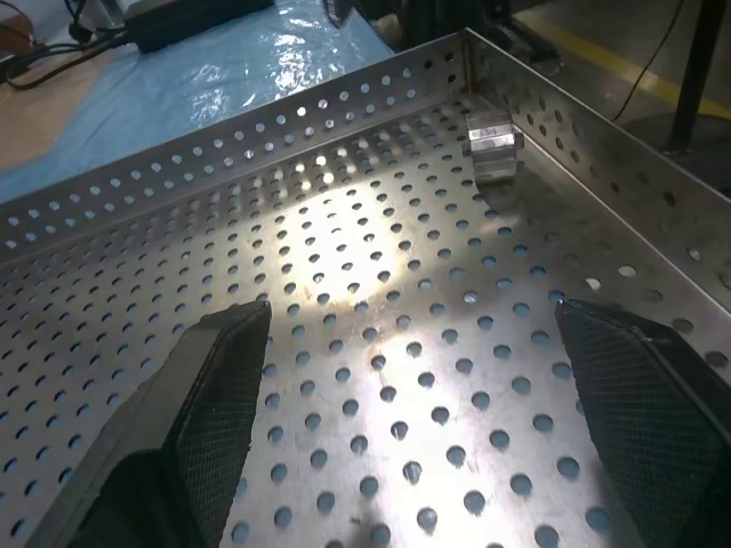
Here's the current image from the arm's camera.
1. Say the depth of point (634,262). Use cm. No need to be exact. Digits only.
18
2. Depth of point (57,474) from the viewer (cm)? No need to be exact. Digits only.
18
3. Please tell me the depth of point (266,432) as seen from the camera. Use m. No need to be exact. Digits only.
0.17
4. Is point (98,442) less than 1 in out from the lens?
no
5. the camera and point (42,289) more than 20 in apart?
no
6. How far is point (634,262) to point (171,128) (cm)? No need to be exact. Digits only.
40
